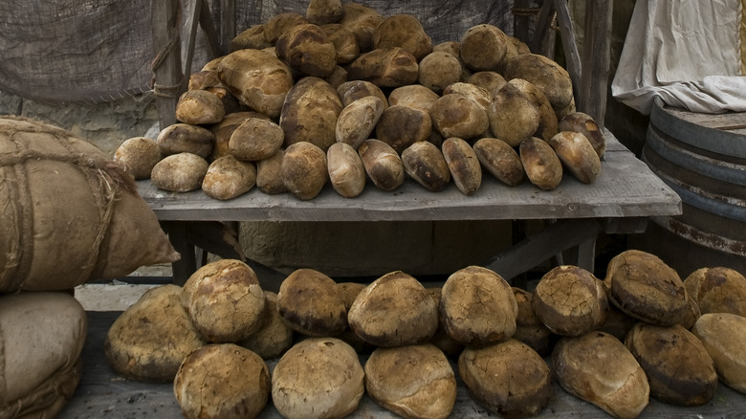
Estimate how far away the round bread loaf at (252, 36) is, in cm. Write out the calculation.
Edge pixels: (229, 50), (265, 37)
Real size: about 20.0 cm
Size in pixels = sqrt((265 - 229)^2 + (50 - 37)^2) = 38 px
Focal length: about 660 px
Depth = focal length * real size / size in pixels = 660 * 20.0 / 38 = 347.4 cm
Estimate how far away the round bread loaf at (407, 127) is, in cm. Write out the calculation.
Edge pixels: (375, 130), (432, 130)
Real size: about 23.4 cm
Size in pixels = 432 - 375 = 57 px
Depth = focal length * real size / size in pixels = 660 * 23.4 / 57 = 270.9 cm
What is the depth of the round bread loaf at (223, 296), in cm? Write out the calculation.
Edge pixels: (181, 298), (265, 298)
Real size: about 23.0 cm
Size in pixels = 265 - 181 = 84 px
Depth = focal length * real size / size in pixels = 660 * 23.0 / 84 = 180.7 cm
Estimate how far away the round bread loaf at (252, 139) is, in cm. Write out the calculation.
Edge pixels: (229, 139), (284, 139)
Real size: about 21.6 cm
Size in pixels = 284 - 229 = 55 px
Depth = focal length * real size / size in pixels = 660 * 21.6 / 55 = 259.2 cm
